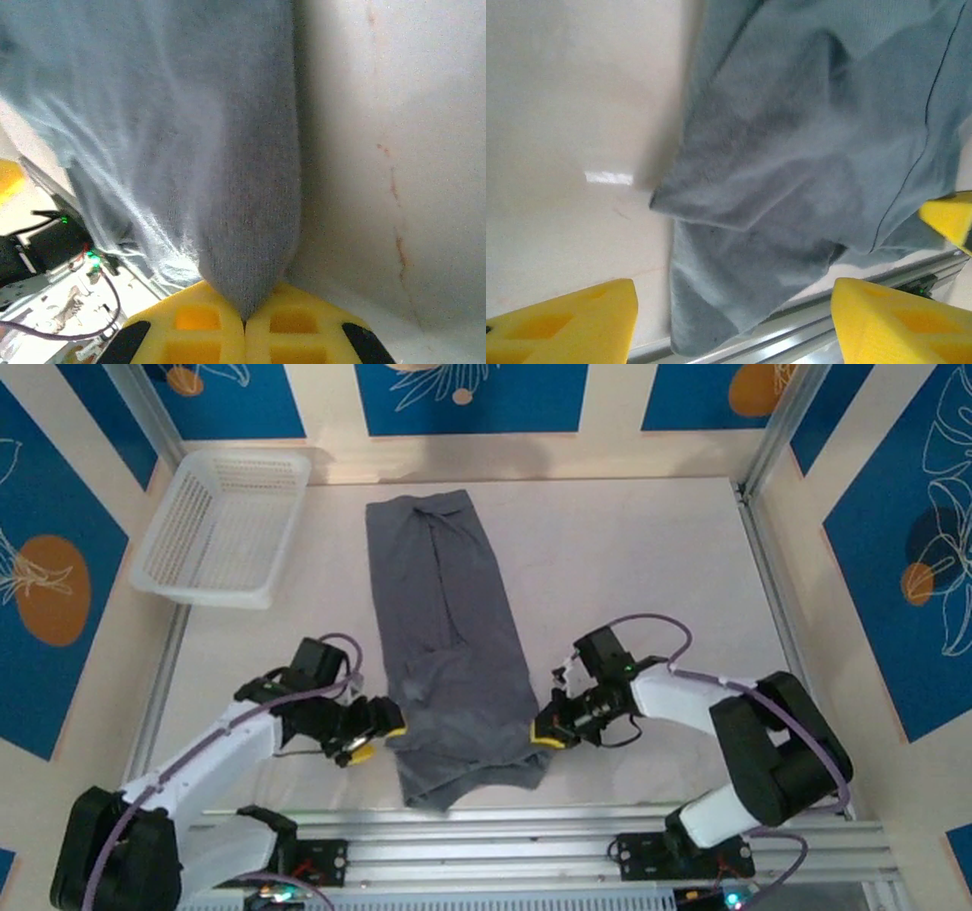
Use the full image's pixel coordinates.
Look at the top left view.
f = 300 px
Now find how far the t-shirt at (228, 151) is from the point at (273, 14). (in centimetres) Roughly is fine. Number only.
3
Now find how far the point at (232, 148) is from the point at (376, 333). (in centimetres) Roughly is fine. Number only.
7
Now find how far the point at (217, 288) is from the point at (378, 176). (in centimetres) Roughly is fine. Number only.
5
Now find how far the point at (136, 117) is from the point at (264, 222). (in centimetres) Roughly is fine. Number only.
7
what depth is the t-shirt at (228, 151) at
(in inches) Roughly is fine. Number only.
3
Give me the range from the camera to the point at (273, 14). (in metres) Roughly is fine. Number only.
0.06
